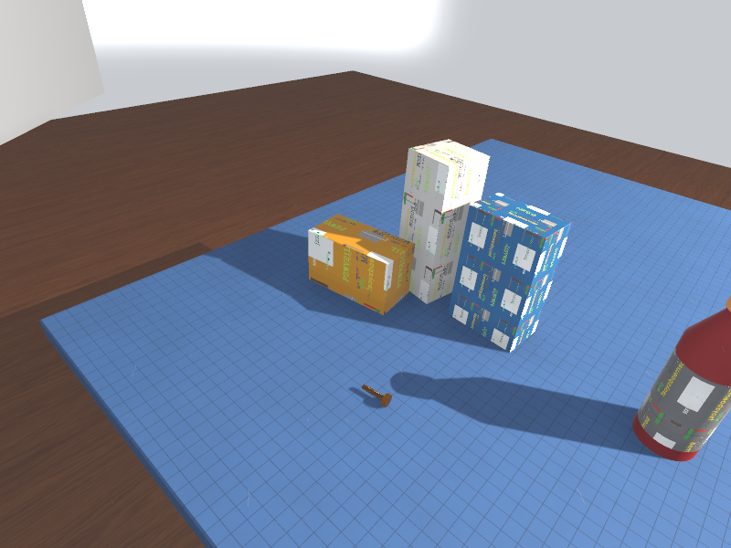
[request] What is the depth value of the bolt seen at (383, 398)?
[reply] 484 millimeters.
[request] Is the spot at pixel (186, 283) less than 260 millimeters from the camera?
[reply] No.
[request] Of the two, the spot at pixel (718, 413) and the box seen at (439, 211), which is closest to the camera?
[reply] The spot at pixel (718, 413).
